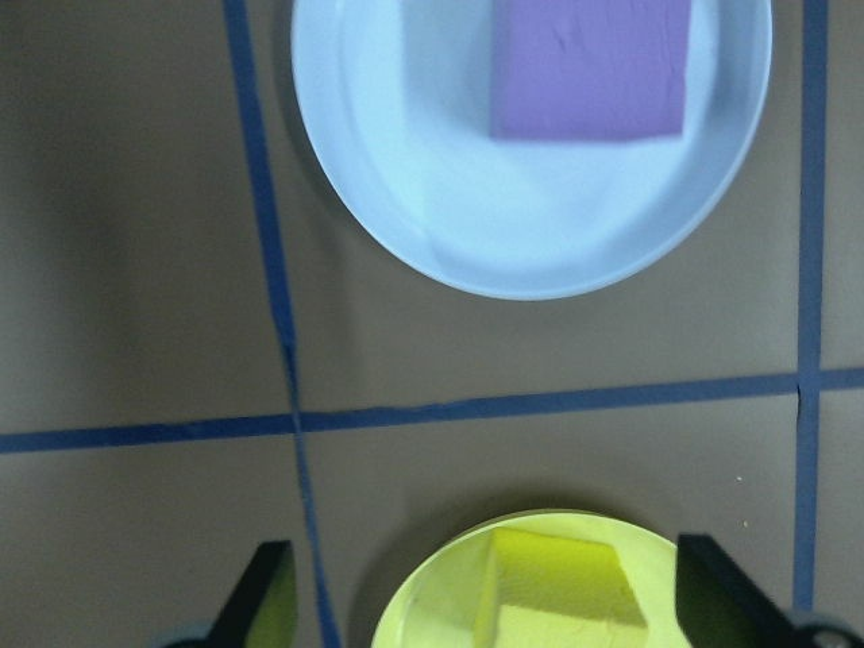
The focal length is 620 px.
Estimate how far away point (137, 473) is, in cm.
31.9
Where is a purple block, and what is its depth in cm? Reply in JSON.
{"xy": [587, 66], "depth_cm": 25.2}
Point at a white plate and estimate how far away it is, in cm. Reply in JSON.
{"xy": [404, 164], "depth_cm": 28.3}
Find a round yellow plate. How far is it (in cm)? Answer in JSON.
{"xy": [417, 594], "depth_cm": 32.8}
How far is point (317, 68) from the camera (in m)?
0.272
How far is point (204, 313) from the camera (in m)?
0.299
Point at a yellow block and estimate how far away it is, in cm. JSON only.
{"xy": [555, 594], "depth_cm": 28.3}
